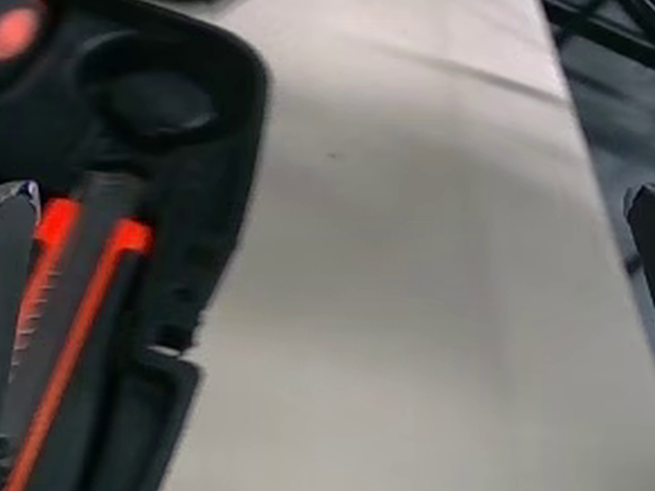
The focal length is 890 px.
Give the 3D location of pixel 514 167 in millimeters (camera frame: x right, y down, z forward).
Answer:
(68, -29, 332)

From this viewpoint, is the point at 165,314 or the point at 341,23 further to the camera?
the point at 341,23

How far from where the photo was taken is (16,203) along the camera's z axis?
0.094 meters

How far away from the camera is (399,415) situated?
0.782 ft

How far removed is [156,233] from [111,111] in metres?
0.051

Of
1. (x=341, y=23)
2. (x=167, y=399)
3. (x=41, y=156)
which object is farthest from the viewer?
(x=341, y=23)

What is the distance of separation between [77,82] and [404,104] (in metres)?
0.131

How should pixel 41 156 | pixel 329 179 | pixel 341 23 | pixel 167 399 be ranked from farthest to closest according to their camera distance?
pixel 341 23, pixel 329 179, pixel 41 156, pixel 167 399

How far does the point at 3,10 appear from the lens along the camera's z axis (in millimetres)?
268

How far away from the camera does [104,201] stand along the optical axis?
0.232 m

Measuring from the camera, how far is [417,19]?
39.3cm

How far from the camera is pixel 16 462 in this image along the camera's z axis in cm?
17.7

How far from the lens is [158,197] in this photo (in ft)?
0.798

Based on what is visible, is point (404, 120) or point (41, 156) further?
point (404, 120)

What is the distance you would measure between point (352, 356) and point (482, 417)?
3.8cm

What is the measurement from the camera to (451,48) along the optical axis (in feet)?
1.256

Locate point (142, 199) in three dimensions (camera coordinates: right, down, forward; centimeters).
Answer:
(-5.0, -1.3, 24.0)

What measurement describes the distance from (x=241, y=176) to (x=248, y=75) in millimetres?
47

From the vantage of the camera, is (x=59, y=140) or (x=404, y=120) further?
(x=404, y=120)

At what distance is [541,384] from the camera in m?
0.261

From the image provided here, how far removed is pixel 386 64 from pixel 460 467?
0.591ft

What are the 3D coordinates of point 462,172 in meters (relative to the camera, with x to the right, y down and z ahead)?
(0.048, -0.027, 0.321)

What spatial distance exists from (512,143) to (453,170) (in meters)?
0.036
